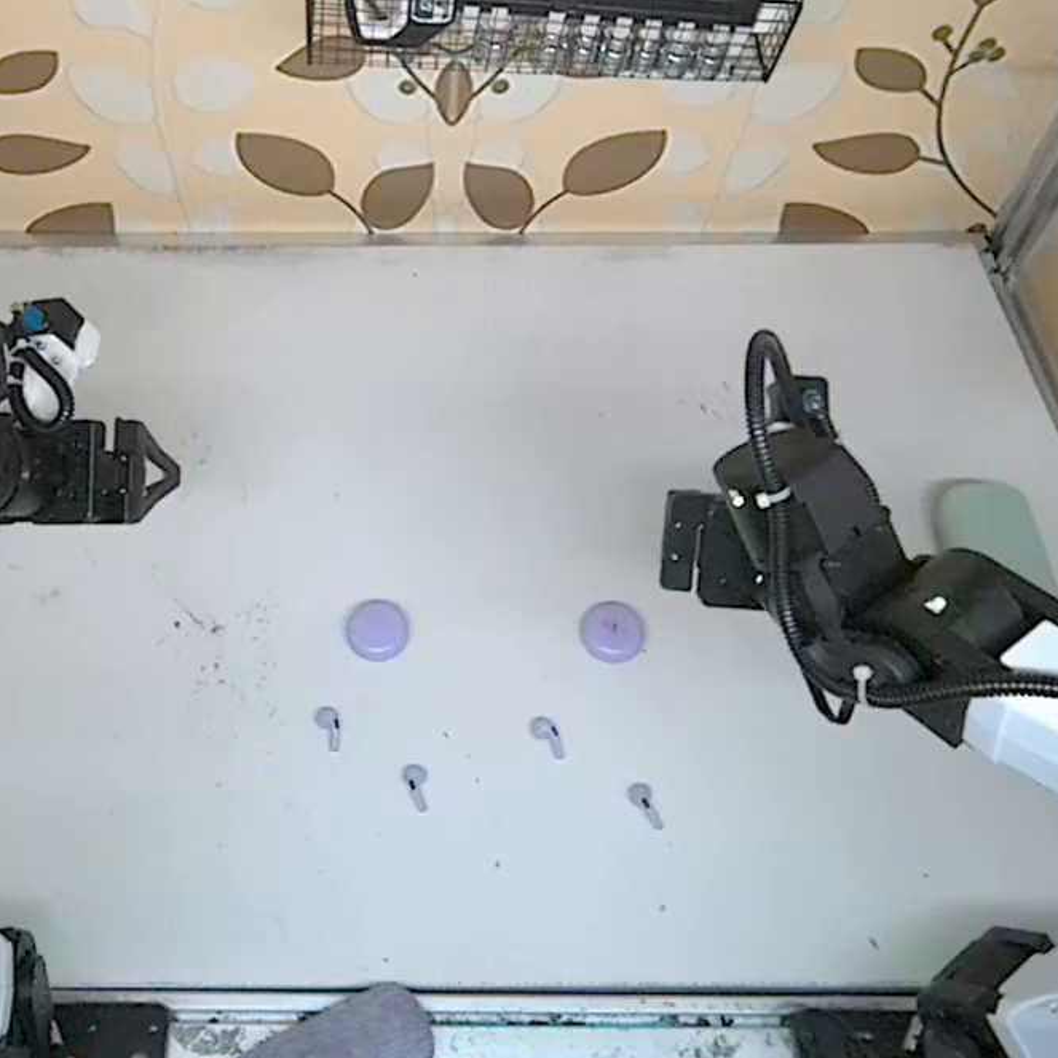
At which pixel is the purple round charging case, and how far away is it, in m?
(377, 629), 0.941 m
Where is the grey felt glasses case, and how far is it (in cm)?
(358, 1050), 72.8 cm
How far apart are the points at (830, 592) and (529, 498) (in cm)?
46.3
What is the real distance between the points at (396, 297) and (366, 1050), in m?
0.713
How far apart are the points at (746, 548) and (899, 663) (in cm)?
10.2
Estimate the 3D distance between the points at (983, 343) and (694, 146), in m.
0.342
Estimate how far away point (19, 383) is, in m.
0.748
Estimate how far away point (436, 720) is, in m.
0.903
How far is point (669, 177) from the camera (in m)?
1.196
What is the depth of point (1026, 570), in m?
0.970
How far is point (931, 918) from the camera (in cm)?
82.2
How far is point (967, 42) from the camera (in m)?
1.079
